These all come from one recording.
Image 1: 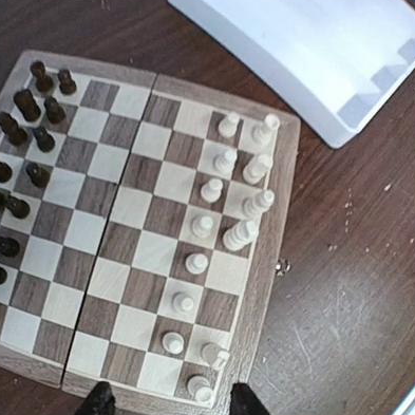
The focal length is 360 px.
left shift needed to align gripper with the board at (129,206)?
yes
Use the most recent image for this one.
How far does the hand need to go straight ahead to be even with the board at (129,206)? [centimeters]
20.1
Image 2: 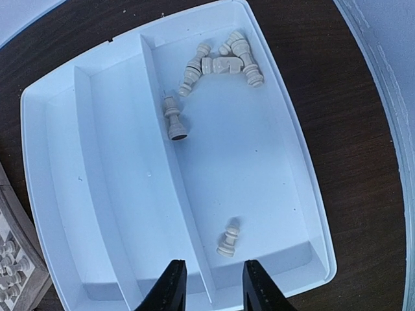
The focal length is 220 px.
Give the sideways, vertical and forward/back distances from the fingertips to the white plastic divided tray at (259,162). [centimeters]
4.2 right, then 0.2 up, then 11.2 forward
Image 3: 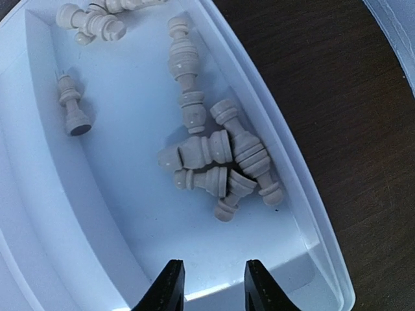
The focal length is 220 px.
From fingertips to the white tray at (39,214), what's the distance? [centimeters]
13.7
